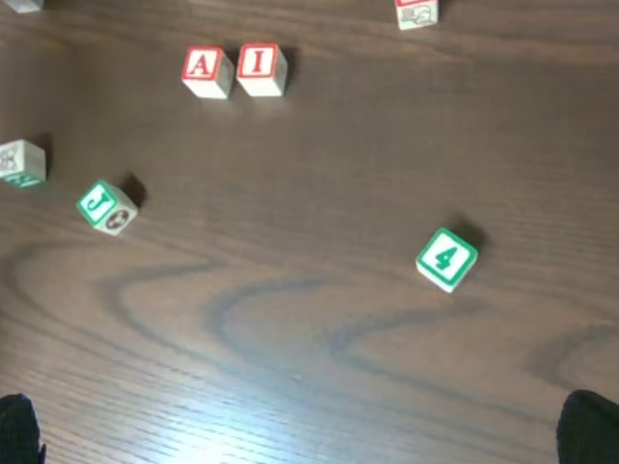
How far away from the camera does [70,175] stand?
1.546ft

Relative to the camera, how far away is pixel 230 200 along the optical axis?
429 mm

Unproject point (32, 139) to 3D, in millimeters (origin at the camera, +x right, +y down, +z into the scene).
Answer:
(-259, -86, 490)

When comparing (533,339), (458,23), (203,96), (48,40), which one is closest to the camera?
(533,339)

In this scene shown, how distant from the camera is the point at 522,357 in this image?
353 millimetres

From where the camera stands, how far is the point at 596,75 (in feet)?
1.256

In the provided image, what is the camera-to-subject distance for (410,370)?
36.8 cm

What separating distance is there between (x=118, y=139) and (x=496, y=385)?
36.2cm

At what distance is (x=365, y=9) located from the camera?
17.25 inches

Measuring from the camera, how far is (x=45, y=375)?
1.421 ft

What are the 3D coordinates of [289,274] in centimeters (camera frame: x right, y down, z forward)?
(-1.5, 3.2, 40.4)

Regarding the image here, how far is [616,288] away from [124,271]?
36.1 cm

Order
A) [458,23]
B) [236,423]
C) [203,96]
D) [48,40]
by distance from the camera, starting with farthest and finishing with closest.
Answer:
1. [48,40]
2. [203,96]
3. [458,23]
4. [236,423]

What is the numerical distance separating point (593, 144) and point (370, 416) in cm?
24.1

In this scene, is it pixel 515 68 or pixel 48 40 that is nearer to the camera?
pixel 515 68

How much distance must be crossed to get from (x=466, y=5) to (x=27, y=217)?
412 mm

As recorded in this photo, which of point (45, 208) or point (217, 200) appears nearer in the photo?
point (217, 200)

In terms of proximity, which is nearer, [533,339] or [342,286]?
[533,339]

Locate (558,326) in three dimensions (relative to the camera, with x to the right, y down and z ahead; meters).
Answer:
(0.162, 0.061, 0.353)

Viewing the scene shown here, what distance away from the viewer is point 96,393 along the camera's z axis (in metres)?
0.419

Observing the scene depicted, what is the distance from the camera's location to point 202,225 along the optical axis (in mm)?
429

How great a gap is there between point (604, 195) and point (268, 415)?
277 millimetres
